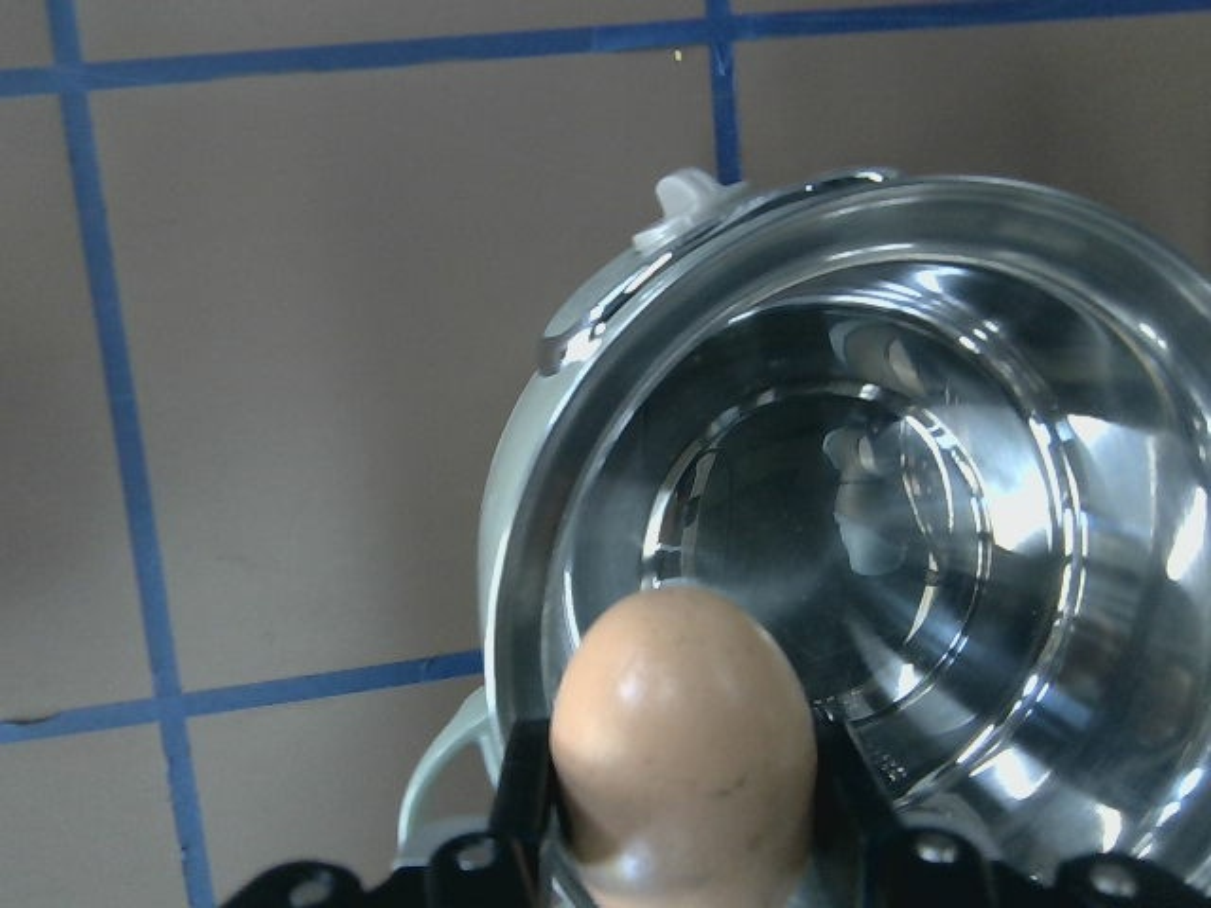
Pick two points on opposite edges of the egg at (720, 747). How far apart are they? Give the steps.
True size ≈ 4.0 cm
Endpoints: (551, 747), (814, 747)
Size in pixels = 814 - 551 = 263 px
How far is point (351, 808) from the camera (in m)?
0.356
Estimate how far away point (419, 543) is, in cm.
34.8
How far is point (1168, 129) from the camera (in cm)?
36.7
